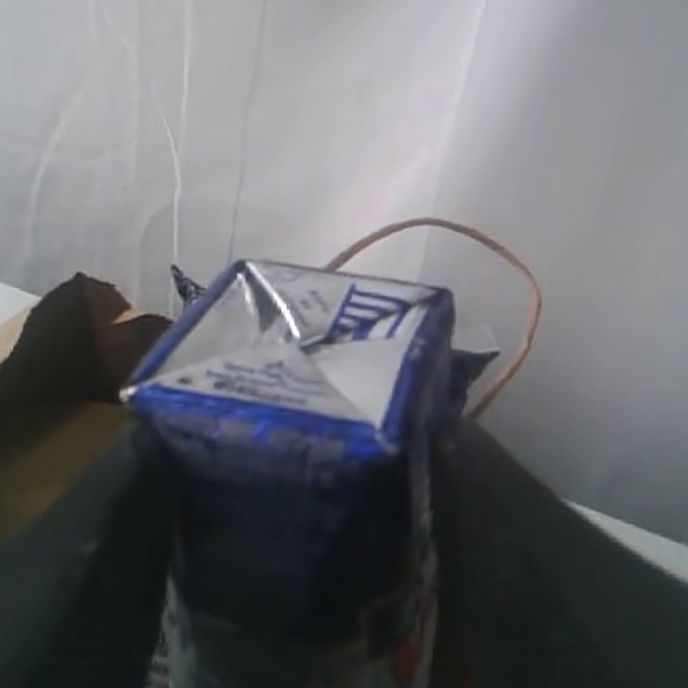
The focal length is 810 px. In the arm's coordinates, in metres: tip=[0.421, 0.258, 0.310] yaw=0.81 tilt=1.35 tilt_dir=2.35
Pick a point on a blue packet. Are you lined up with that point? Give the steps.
Blue packet: pixel (287, 400)
Spot straight below the gripper: (280, 481)
Gap right in the image ≈ -0.003 m
Gap up in the image ≈ -0.007 m (as if seen from straight overhead; perspective puts the point's pixel above the landing spot)
Image right, in the arm's axes = (cos(yaw), sin(yaw)) = (cos(0.81), sin(0.81)) = (0.689, 0.724)
Image up, in the arm's axes = (-sin(yaw), cos(yaw)) = (-0.724, 0.689)
Move = gap right × image right + gap up × image up = -0.003 × (0.689, 0.724) + (-0.007) × (-0.724, 0.689) = (0.003, -0.007) m
New position = tip + move = (0.421, 0.258) + (0.003, -0.007) = (0.424, 0.251) m
Length of the move = √(0.003² + (-0.007)²) = 0.008 m
Lined up (within 0.02 m)? 0.008 < 0.02, so yes
